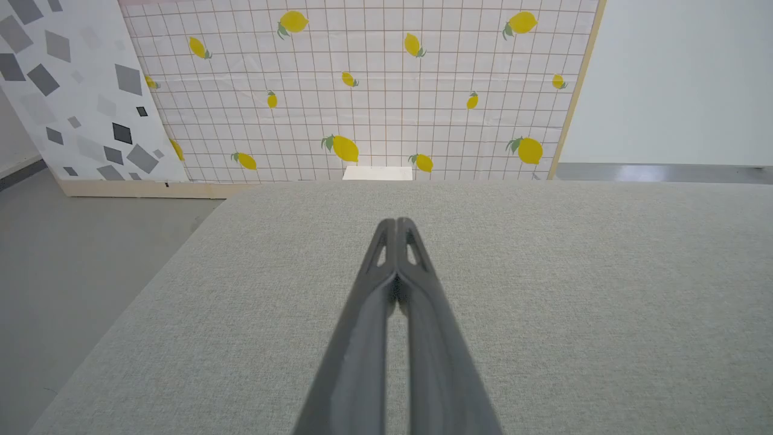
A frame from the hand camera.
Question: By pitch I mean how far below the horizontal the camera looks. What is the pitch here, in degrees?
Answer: 36

